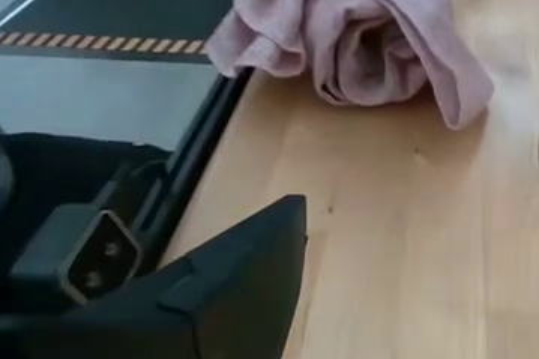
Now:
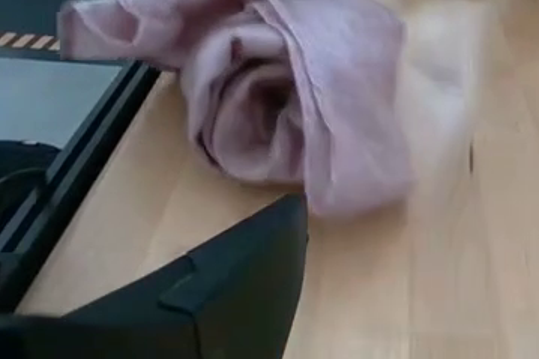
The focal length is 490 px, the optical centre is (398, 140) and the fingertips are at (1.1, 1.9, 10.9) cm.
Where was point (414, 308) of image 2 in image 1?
[489, 285]
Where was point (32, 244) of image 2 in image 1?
[160, 224]
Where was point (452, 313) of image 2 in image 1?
[524, 291]
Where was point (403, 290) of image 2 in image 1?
[478, 268]
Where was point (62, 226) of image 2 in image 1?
[182, 208]
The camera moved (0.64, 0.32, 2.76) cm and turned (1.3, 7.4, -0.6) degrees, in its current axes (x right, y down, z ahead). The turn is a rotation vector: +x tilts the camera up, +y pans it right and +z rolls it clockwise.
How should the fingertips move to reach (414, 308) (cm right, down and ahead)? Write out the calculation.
In image 1: (489, 285)
Lens distortion: small, but there's too little parallax to triangulate reliably
Depth by eye ~ 24.8 cm
Right of the camera = (x - centre x) * depth / focal length = (414 - 398) * 24.8 / 490 = 0.8 cm
Down from the camera = (y - centre y) * depth / focal length = (308 - 140) * 24.8 / 490 = 8.5 cm
From the fingertips = (right, down, depth) - fingertips = (0.8, 8.5, 24.8) - (1.1, 1.9, 10.9) = (-0.3, 6.6, 13.9) cm
Between the fingers? no
